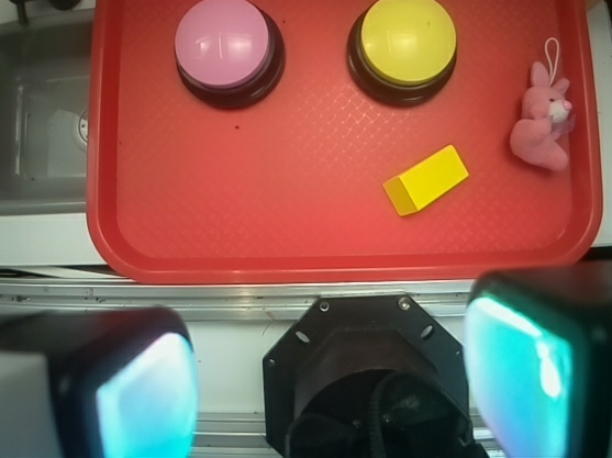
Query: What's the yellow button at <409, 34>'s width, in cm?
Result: 6.9 cm
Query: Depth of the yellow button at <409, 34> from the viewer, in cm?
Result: 25.8 cm
